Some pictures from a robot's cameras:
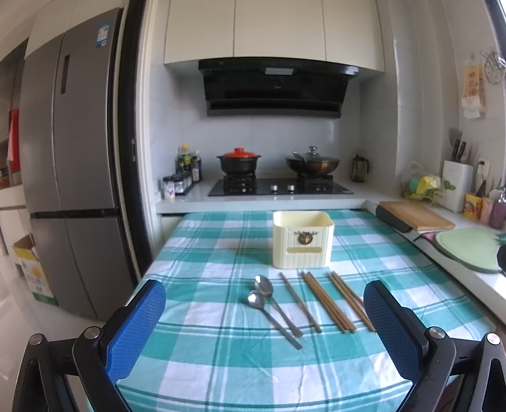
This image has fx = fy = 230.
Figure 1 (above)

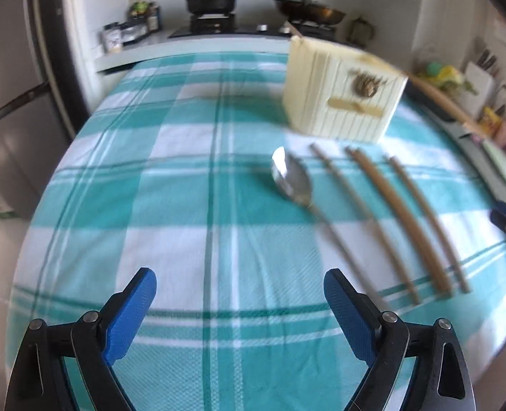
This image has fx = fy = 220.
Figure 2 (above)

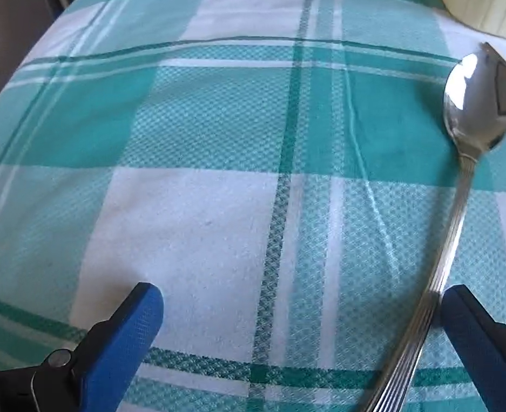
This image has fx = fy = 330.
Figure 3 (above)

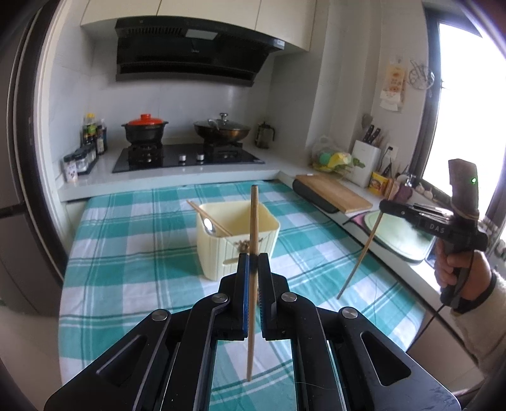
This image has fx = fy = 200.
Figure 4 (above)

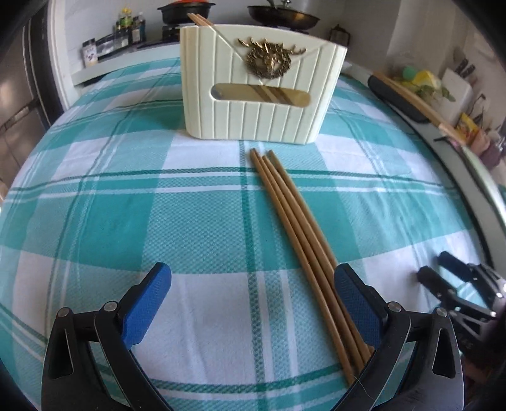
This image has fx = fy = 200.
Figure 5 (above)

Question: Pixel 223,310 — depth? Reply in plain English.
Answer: Pixel 223,310 is at a depth of 11.1 cm.

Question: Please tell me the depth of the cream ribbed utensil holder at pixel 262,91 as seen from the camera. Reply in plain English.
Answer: Looking through the camera, the cream ribbed utensil holder at pixel 262,91 is about 16.3 cm away.

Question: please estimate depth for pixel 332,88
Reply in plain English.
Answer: Pixel 332,88 lies at roughly 16.1 cm from the camera.

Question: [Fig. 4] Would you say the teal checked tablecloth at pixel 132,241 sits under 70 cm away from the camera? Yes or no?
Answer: yes

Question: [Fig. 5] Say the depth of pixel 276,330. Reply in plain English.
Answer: Pixel 276,330 has a depth from the camera of 10.5 cm.

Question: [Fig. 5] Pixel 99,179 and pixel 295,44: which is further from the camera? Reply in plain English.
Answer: Comparing how far pixel 99,179 and pixel 295,44 are from the camera, the farther is pixel 99,179.

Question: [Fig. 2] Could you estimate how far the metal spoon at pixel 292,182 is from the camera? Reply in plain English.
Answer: The depth of the metal spoon at pixel 292,182 is 22.2 cm.

